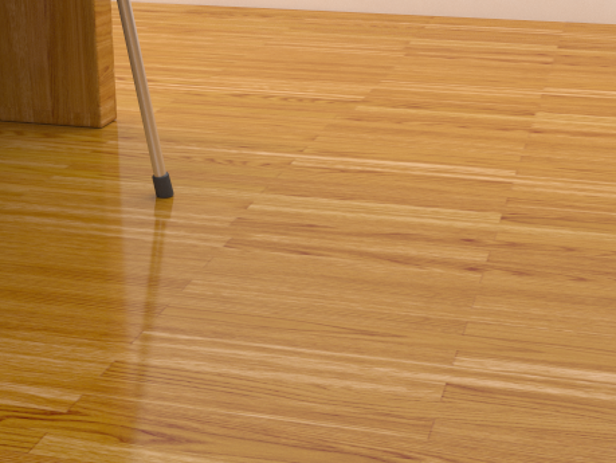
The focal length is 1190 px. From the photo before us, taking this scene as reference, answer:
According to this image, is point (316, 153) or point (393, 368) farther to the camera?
point (316, 153)

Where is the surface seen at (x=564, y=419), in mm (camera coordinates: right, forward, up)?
(159, 737, -117)

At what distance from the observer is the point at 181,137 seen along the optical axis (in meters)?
1.38

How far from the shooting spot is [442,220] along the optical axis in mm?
1102

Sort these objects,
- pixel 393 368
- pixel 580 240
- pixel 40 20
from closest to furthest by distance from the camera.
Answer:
pixel 393 368
pixel 580 240
pixel 40 20

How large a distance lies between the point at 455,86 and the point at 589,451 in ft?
3.31

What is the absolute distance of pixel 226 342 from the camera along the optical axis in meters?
0.84

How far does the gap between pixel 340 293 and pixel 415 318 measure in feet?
0.24

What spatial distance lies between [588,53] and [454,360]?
1.19 meters

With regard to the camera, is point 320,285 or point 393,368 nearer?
point 393,368

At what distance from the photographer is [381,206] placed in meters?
1.14

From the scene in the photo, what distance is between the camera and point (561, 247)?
104 cm

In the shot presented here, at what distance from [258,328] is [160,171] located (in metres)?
0.33

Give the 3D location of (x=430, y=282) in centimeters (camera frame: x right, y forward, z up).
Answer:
(10, 95, -4)

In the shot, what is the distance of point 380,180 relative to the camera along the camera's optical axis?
122cm

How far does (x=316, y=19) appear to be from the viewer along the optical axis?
2182mm

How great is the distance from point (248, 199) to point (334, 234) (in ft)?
0.43

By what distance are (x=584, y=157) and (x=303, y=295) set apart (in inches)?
20.1

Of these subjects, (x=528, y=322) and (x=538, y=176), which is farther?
(x=538, y=176)

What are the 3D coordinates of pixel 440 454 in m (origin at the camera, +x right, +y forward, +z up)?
(0.08, 0.69, -0.13)

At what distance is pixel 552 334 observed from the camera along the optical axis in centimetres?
86

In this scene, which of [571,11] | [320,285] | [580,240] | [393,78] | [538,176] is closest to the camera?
[320,285]

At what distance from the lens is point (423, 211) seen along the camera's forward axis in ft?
3.70
